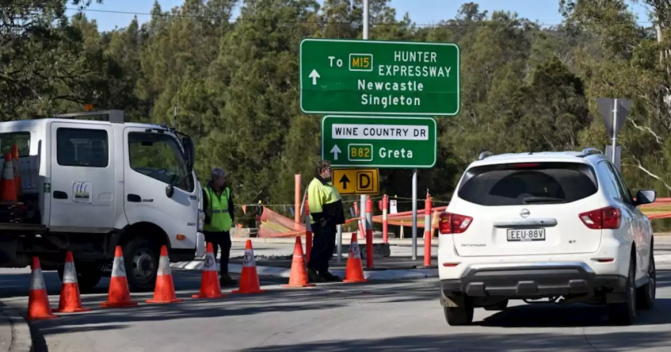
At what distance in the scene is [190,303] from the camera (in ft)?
50.1

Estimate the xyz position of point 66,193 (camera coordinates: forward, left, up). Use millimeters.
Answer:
(16359, 3698, -234)

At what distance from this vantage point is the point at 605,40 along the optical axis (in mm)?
48281

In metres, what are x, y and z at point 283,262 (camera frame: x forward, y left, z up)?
(23.27, 1.01, -1.69)

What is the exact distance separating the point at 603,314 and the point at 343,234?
29467 mm

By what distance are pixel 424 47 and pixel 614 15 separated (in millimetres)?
27477

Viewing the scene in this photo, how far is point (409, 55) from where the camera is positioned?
73.0ft

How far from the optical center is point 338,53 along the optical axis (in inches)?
862

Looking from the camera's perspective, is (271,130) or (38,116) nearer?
(38,116)

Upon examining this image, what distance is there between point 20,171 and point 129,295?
280 centimetres

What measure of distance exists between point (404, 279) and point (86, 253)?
5.26 metres

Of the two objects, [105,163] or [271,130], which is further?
[271,130]

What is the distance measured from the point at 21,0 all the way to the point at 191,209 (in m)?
26.4

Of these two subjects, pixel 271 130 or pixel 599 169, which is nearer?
pixel 599 169

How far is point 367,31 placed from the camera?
22.4 metres

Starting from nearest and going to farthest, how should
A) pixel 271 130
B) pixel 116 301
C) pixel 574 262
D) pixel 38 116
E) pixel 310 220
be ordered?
pixel 574 262 < pixel 116 301 < pixel 310 220 < pixel 38 116 < pixel 271 130

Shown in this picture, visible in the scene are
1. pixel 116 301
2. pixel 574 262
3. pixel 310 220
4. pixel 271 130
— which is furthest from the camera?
pixel 271 130

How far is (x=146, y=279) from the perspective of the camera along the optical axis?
56.7 feet

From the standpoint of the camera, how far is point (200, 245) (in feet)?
71.2

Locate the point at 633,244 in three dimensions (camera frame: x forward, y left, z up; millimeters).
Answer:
(11742, -2944, -681)

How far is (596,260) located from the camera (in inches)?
433

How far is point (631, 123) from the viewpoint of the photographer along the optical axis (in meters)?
49.9

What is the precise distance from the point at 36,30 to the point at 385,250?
21.8 m
